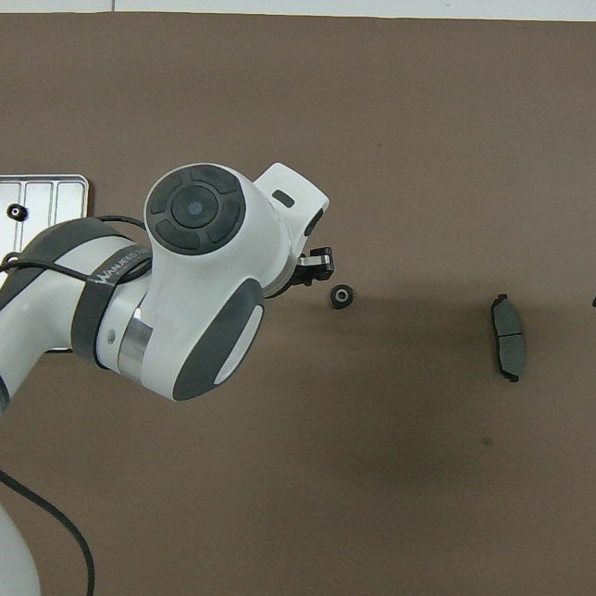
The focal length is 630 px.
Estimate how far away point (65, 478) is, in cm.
82.5
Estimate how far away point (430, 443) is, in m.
0.848
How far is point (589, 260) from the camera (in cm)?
88.6
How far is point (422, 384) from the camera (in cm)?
85.7
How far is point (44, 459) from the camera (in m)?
0.832
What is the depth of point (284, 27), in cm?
92.7
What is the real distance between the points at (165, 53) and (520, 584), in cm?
88.3
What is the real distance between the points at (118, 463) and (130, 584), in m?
0.153
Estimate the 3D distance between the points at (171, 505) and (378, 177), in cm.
52.0
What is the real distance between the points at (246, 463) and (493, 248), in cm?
44.5
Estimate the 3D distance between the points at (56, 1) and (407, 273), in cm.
65.1
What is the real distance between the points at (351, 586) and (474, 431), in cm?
25.5
